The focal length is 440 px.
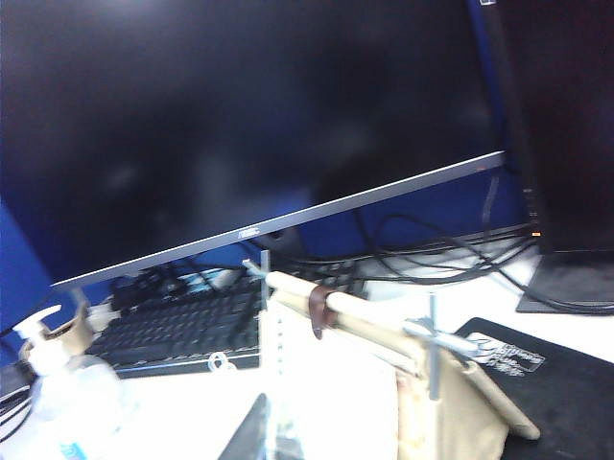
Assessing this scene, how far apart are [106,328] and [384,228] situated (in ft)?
1.52

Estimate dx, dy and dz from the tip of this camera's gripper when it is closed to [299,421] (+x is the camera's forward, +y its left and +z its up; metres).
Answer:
(0.256, 0.001, -0.118)

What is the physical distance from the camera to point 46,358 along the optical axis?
0.45 m

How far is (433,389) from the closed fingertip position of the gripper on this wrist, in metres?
0.18

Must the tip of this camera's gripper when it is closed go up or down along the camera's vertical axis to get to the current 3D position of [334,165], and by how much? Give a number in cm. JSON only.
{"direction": "up", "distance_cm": 11.1}

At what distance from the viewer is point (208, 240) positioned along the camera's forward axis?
564 mm

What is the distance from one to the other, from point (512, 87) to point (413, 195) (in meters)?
0.24

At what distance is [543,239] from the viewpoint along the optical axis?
47.3 centimetres

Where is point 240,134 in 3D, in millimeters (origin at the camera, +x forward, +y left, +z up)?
(508, 84, 110)

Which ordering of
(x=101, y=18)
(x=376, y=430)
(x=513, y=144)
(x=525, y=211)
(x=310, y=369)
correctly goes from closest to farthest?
(x=376, y=430) < (x=310, y=369) < (x=513, y=144) < (x=101, y=18) < (x=525, y=211)

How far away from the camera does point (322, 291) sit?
316mm

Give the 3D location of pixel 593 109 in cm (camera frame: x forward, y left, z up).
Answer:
(38.9, -24.9, 10.6)

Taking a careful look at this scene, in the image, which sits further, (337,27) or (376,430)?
(337,27)

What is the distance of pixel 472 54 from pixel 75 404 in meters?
0.54

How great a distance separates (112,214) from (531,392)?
1.678 ft

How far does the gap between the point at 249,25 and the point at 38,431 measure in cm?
56.4

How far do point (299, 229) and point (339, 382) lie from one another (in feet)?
1.30

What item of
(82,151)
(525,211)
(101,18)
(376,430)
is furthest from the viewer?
(525,211)

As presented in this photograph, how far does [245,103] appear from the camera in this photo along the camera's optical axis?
0.49m

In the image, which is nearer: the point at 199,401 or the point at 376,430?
the point at 376,430

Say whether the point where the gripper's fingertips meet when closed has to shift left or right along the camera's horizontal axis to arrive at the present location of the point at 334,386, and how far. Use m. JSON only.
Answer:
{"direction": "right", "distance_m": 0.024}

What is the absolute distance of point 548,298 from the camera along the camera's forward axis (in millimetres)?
448

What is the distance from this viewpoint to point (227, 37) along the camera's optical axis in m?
0.47

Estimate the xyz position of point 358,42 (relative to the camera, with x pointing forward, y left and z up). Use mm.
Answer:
(457, -48, 194)

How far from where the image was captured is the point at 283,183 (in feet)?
1.72

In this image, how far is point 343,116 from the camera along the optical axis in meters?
0.49

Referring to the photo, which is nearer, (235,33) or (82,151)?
(235,33)
